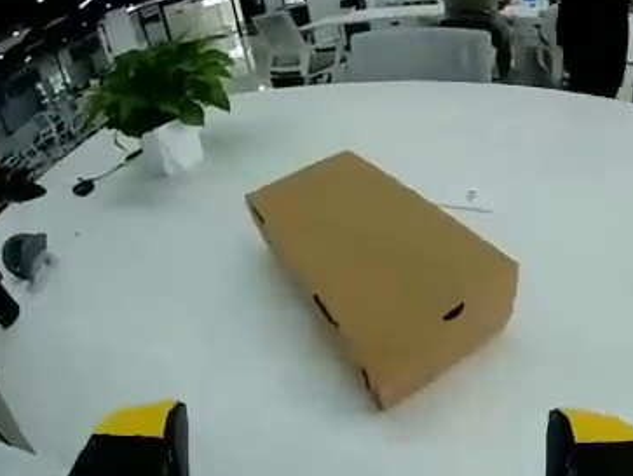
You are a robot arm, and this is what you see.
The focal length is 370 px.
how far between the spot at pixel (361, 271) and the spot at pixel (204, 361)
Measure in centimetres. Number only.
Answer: 21.2
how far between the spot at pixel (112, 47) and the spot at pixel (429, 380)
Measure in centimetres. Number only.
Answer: 696.6
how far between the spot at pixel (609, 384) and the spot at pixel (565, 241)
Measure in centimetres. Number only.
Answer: 20.7
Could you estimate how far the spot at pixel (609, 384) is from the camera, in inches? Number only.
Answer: 9.6
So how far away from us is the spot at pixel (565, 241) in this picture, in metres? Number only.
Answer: 0.393
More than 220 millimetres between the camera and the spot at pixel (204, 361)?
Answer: yes
